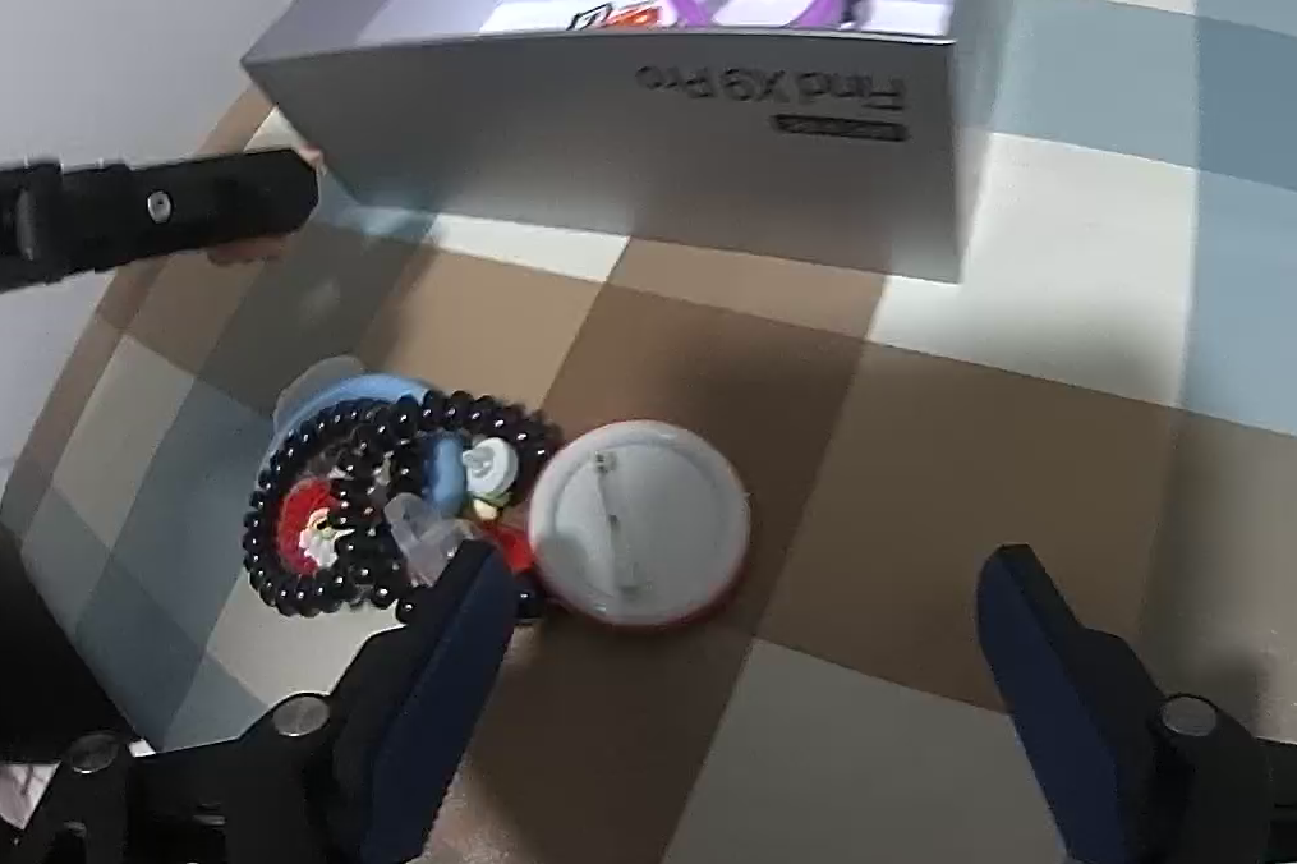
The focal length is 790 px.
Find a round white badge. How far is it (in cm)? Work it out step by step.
Pixel: (639, 516)
Edges: (529, 525), (748, 525)
Apparent span = 748 - 529 = 219 px
Actual span: about 4.0 cm
Depth = focal length * actual span / apparent span = 790 * 4.0 / 219 = 14.4 cm
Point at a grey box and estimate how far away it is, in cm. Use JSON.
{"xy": [838, 147], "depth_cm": 13.4}
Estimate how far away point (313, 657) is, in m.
0.147
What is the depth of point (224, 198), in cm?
12.7
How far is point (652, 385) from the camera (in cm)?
16.3
